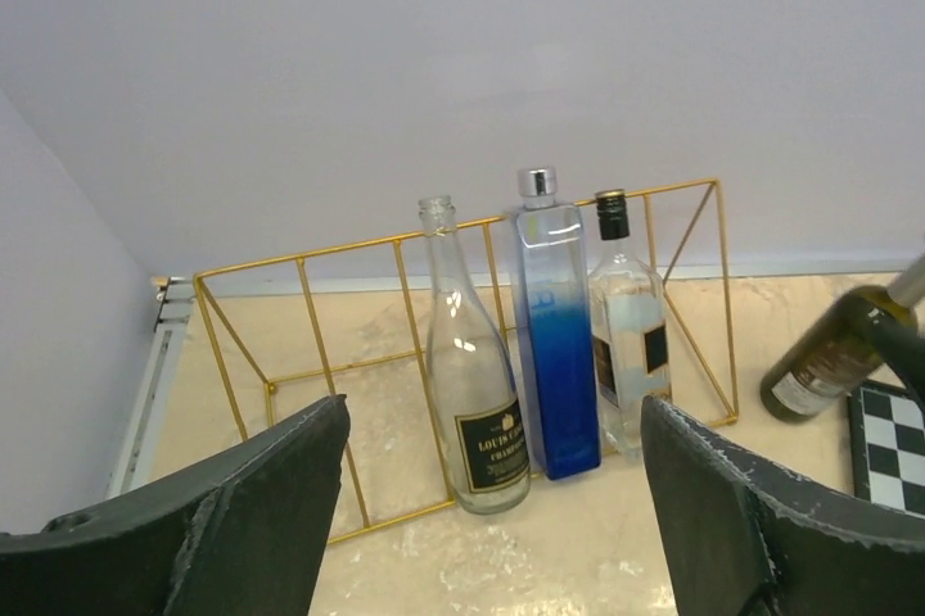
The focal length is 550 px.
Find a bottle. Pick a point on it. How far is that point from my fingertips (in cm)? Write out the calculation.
Where the fingertips would meet: at (493, 403), depth: about 14.8 cm
Bottle: at (468, 365), depth: about 50.3 cm
Ahead = object depth - fingertip depth = 50.3 - 14.8 = 35.5 cm
Right of the fingertips: about -4.3 cm
Down from the fingertips: about 2.3 cm
Distance = sqrt(ahead^2 + right^2 + down^2) = sqrt(35.5^2 + (-4.3)^2 + 2.3^2) = 35.8 cm
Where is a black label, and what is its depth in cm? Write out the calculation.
Position in the image: (490, 430)
Edges: (462, 453), (524, 441)
Size in the image = sqrt((524 - 462)^2 + (453 - 441)^2) = 63 px
True size: about 6.0 cm
Distance = focal length * true size / size in the image = 550 * 6.0 / 63 = 52.4 cm
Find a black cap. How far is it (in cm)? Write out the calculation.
Position in the image: (612, 198)
Edges: (609, 190), (615, 239)
Size in the image = sqrt((615 - 609)^2 + (239 - 190)^2) = 49 px
True size: about 4.8 cm
Distance = focal length * true size / size in the image = 550 * 4.8 / 49 = 53.9 cm
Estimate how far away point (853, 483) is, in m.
0.626
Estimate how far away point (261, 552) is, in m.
0.095
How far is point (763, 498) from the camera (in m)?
0.078
